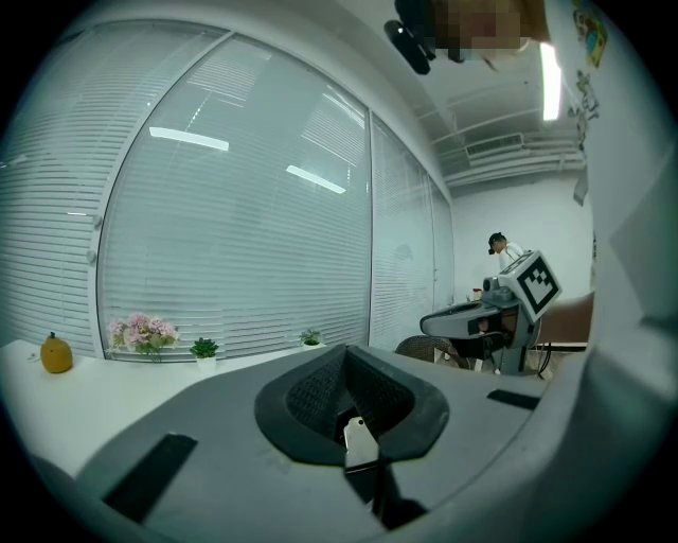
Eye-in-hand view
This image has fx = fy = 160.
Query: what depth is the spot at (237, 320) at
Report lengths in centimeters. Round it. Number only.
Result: 44
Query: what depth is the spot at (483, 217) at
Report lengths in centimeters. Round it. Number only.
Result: 195
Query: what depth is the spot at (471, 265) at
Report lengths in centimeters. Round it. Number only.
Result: 201
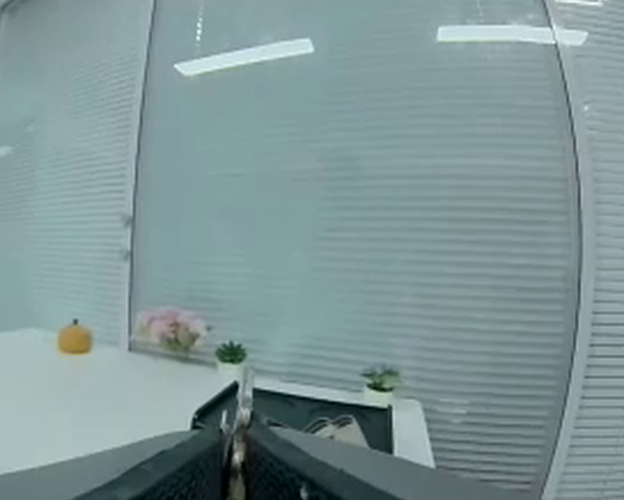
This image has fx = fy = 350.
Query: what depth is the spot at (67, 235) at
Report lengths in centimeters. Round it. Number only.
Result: 95
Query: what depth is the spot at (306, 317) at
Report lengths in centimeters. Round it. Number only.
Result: 78
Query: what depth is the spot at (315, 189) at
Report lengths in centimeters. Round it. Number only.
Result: 79
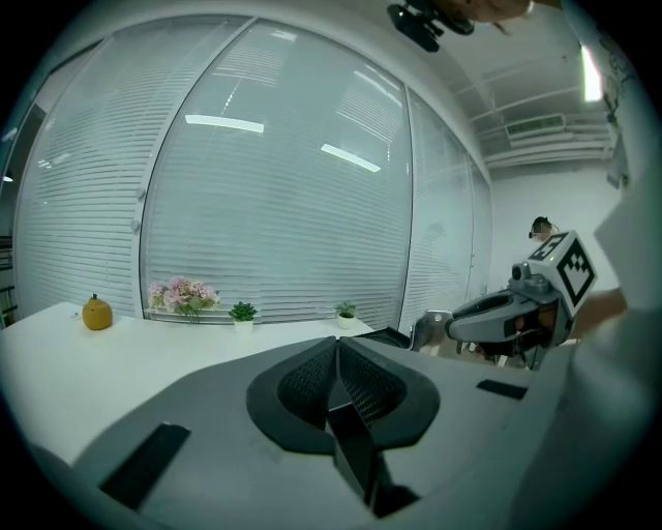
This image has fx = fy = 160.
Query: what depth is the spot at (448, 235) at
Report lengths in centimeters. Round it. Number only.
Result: 94
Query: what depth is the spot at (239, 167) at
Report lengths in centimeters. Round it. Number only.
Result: 40
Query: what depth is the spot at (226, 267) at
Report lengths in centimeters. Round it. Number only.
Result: 42
